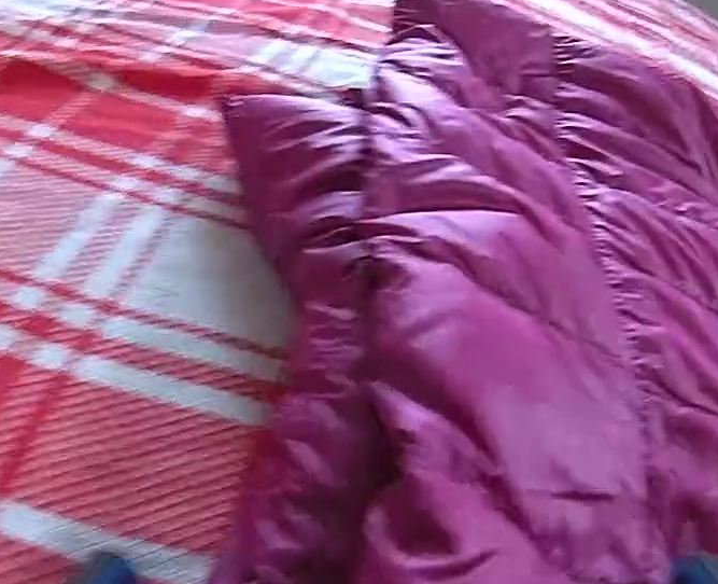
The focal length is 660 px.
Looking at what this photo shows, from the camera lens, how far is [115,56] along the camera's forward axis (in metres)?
0.270

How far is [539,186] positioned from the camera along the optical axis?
0.545 ft

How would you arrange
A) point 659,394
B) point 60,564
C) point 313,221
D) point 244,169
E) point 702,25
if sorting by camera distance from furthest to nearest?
point 702,25 > point 244,169 > point 313,221 > point 659,394 > point 60,564

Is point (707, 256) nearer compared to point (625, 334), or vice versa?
point (625, 334)

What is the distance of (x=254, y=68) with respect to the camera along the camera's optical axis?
0.300 meters

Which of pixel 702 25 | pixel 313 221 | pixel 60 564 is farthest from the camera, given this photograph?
pixel 702 25

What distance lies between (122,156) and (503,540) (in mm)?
172

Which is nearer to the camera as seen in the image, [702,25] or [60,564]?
[60,564]

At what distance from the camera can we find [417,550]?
0.094 metres

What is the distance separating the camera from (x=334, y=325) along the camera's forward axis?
0.428 ft

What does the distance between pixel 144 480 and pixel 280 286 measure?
0.071m

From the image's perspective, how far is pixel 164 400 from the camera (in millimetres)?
143

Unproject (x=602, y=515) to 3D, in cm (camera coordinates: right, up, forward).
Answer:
(4.1, -3.7, 10.3)

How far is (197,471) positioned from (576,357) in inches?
3.18

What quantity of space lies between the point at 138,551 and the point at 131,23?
275 millimetres

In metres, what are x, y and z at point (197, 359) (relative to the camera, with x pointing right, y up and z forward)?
(-0.039, -0.015, 0.155)

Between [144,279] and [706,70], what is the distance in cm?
73.0

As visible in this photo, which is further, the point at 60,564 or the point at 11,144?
the point at 11,144

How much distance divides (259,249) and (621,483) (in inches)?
4.71

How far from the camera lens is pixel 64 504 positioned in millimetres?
117

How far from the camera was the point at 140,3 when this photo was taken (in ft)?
1.075

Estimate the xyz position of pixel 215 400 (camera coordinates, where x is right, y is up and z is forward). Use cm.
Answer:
(-3.3, -2.4, 14.8)

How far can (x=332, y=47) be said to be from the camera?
0.343m
